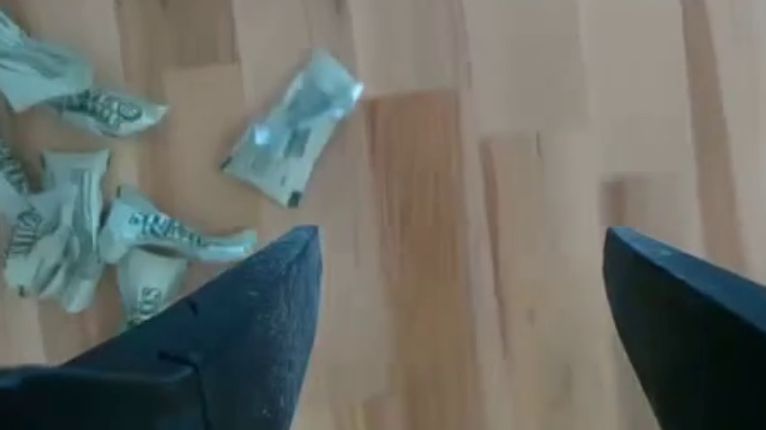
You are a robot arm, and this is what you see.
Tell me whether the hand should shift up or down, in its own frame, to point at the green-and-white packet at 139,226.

Down.

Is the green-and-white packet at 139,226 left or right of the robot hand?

Left.

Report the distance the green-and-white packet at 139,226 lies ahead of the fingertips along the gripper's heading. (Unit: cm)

Roughly 8.2 cm.

